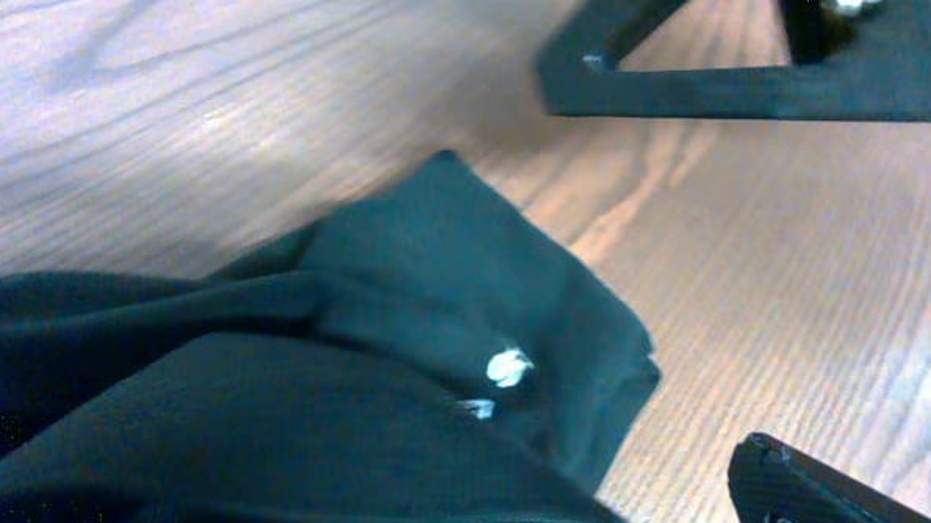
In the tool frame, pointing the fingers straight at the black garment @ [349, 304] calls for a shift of 5.6 centimetres to the left and 2.3 centimetres down.
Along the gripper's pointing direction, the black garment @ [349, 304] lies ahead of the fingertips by 10.4 centimetres.
